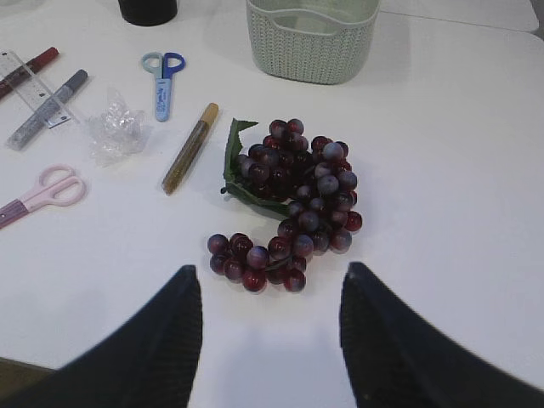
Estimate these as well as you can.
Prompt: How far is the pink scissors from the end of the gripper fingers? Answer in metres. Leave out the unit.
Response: 0.354

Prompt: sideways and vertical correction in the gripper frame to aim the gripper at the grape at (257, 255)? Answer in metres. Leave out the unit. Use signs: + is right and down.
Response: -0.006, 0.113

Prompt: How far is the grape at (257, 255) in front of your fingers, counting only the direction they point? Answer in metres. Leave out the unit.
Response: 0.180

